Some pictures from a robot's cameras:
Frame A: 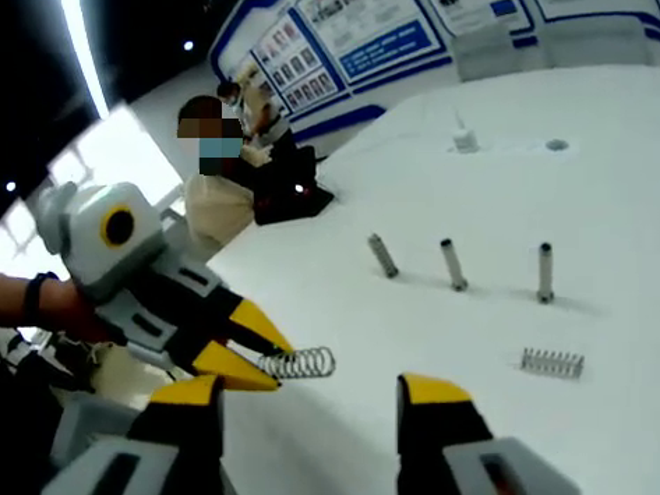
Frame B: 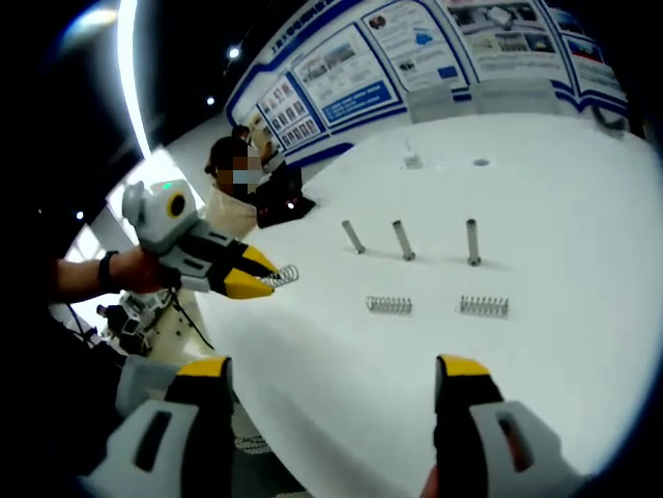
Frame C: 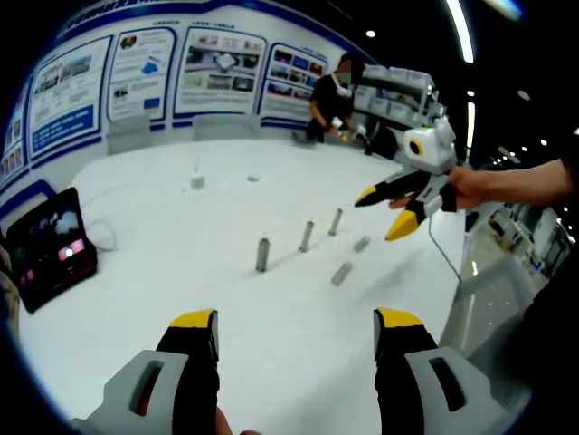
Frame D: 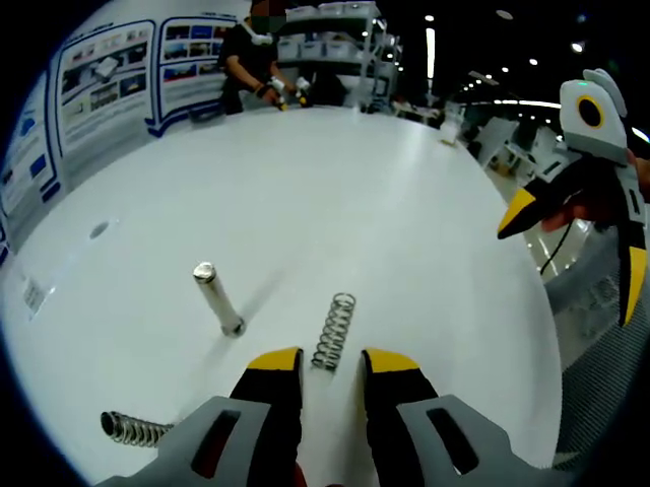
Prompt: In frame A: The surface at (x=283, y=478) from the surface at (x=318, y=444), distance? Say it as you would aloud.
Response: five centimetres

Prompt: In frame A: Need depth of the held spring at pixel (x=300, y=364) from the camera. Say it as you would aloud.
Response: fifteen centimetres

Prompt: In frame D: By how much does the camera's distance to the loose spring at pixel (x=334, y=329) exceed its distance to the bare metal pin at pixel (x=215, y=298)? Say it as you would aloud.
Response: three centimetres

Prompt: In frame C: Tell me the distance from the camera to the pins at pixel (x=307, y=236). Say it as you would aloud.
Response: thirty-one centimetres

